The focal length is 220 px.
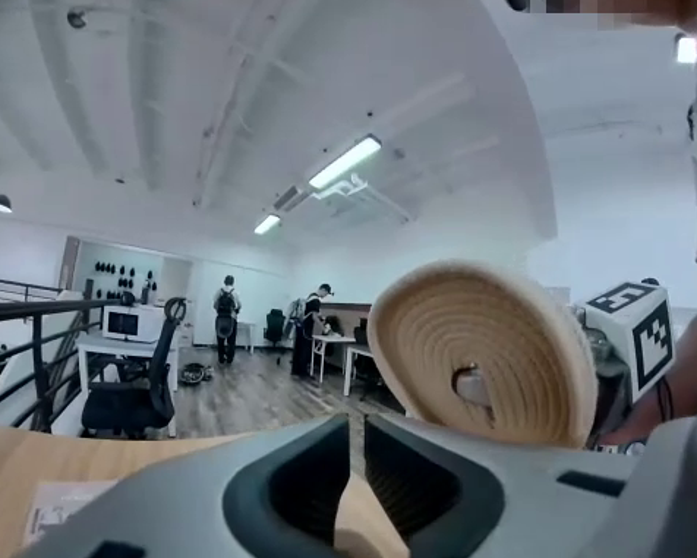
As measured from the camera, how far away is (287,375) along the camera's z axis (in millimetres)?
3479

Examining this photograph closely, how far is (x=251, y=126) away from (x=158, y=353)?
292.7 centimetres

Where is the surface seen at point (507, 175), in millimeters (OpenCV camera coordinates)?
(1963, -1361, 2331)

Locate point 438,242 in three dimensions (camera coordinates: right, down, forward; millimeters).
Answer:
(1261, -535, 2995)

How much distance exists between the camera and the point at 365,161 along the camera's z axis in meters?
2.874

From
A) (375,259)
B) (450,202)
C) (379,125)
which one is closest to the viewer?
(379,125)

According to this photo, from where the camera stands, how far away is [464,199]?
109.43 inches

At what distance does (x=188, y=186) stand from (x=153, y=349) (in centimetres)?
430.5

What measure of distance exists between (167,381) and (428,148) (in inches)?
132.11

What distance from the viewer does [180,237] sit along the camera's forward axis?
14.981 feet

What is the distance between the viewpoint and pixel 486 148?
215.1cm

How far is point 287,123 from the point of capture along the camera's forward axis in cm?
253.2

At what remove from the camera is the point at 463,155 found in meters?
2.371

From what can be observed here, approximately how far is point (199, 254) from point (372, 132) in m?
4.618

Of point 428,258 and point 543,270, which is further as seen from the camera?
point 428,258

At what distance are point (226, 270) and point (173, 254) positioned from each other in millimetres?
1328

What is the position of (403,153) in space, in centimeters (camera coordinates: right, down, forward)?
(58.5, -138.5, 225.0)

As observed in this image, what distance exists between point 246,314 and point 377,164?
4.429 m

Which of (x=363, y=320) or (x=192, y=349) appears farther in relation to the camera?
(x=192, y=349)

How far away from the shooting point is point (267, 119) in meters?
2.473

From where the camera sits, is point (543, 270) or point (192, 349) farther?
point (192, 349)

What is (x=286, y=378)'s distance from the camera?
10.946 ft

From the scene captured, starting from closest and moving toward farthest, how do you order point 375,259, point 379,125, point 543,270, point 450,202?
point 543,270 < point 379,125 < point 450,202 < point 375,259
